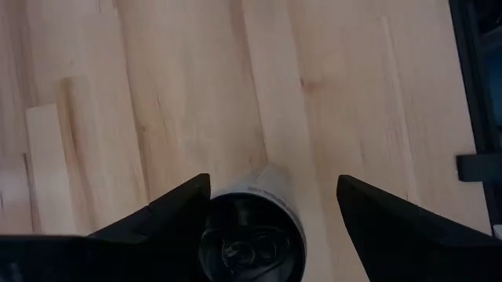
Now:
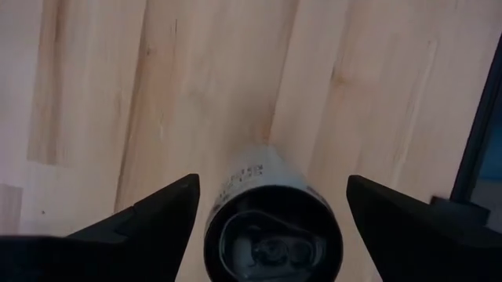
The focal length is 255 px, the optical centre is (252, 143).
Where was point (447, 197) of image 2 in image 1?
[473, 152]
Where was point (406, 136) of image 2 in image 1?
[398, 109]
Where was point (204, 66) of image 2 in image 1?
[190, 122]
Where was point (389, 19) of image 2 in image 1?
[331, 16]
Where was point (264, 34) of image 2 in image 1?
[229, 75]
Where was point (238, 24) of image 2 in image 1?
[205, 77]
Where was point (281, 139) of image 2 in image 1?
[280, 157]
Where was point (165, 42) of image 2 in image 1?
[154, 116]
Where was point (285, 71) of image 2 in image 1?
[259, 98]
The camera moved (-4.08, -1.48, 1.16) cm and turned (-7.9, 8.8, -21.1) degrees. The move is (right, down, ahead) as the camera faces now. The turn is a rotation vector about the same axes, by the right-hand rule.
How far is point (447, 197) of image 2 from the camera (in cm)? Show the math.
In image 1: (473, 152)
Lens distortion: small
Corrected for the turn = (473, 152) rotated by (7.9, -8.8, 21.1) degrees = (401, 182)
Shift in x = 401 - 447 = -46 px
Pixels from centre = 401 - 252 = 149 px
Depth = (focal length * move right - pixels from centre * move ahead) / shift = (255 * (-4.08) - 149 * 1.16) / (-46) = (-1040.4 - 172.84) / (-46) = -1213.24 / (-46) = 26.4 cm
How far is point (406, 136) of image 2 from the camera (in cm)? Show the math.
In image 1: (398, 109)
Lens distortion: small
Corrected for the turn = (398, 109) rotated by (7.9, -8.8, 21.1) degrees = (360, 122)
Shift in x = 360 - 406 = -46 px
Pixels from centre = 360 - 252 = 108 px
Depth = (focal length * move right - pixels from centre * move ahead) / shift = (255 * (-4.08) - 108 * 1.16) / (-46) = (-1040.4 - 125.28) / (-46) = -1165.68 / (-46) = 25.3 cm
